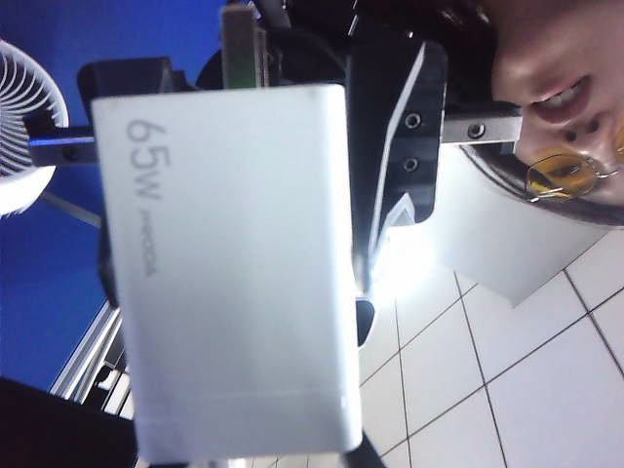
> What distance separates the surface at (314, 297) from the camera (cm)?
7.3 centimetres.
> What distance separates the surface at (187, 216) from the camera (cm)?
6.9 centimetres.
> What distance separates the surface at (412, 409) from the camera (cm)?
219.2 centimetres.
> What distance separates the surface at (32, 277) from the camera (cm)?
65.0 centimetres.
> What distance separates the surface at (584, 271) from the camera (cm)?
159.5 centimetres.
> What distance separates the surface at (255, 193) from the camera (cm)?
6.9 centimetres.
